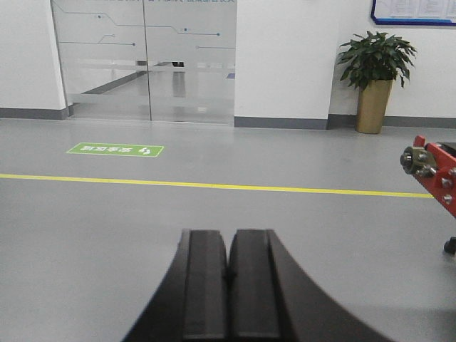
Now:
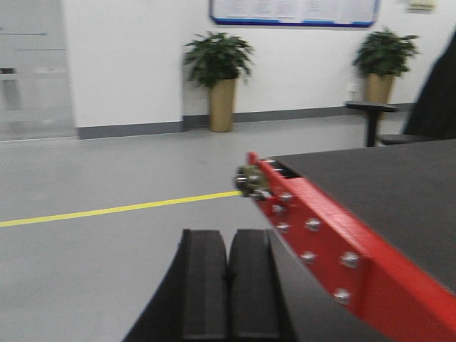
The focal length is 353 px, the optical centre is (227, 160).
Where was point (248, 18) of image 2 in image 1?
[415, 17]
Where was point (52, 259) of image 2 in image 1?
[206, 216]
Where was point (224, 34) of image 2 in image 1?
[384, 34]
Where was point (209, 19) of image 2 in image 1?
[369, 19]
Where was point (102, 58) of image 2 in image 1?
[262, 56]
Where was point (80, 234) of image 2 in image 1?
[228, 202]
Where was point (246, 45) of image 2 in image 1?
[407, 45]
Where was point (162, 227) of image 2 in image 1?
[297, 210]
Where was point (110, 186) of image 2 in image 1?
[255, 168]
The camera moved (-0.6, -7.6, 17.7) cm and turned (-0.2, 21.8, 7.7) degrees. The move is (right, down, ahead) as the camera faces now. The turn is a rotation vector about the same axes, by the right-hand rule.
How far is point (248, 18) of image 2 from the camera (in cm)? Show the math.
Same point in image 1: (415, 17)
Lens distortion: small
Without the rotation = (415, 17) rotated by (0.2, -21.8, -7.7) degrees = (248, 18)
Shift in x = 248 − 248 = 0 px, too small to triangulate
Depth by eye ≈ 340.6 cm
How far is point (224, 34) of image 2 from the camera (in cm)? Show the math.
Same point in image 1: (384, 34)
Lens distortion: small
Without the rotation = (384, 34) rotated by (0.2, -21.8, -7.7) degrees = (224, 33)
Shift in y = 33 − 34 = -1 px, too small to triangulate
Depth by eye ≈ 318.7 cm
